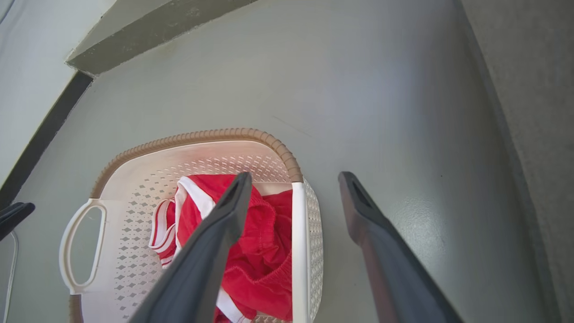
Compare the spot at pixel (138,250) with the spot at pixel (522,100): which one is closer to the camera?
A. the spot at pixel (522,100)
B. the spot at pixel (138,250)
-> A
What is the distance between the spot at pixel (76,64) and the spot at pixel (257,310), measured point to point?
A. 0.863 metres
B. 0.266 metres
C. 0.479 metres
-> A
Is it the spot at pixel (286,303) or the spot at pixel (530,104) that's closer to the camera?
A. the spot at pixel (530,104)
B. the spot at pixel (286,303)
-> A
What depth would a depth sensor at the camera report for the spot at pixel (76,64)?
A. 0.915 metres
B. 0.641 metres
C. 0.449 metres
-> B
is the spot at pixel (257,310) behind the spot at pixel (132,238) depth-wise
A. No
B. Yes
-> A
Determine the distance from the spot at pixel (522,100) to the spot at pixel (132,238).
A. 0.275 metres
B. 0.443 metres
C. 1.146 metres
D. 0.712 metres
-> B
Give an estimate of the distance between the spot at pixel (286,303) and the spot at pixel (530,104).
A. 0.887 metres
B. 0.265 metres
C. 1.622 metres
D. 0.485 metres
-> B
